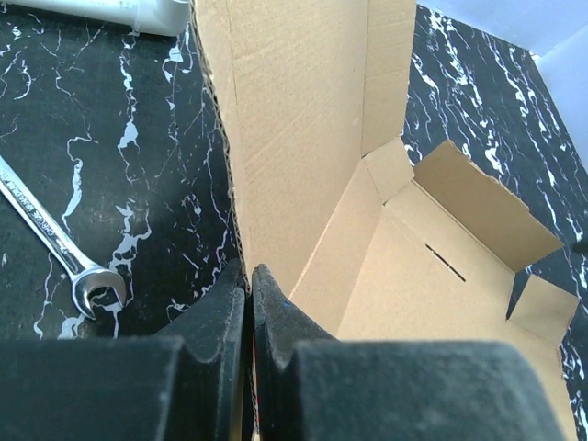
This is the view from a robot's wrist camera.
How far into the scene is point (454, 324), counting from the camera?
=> Around 39.9 centimetres.
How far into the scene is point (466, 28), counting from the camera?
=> Around 71.3 centimetres.
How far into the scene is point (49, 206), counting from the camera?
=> Around 26.5 centimetres.
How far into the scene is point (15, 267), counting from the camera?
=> Around 23.9 centimetres.
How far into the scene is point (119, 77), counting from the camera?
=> Around 33.5 centimetres.
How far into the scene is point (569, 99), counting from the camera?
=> Around 76.4 centimetres.
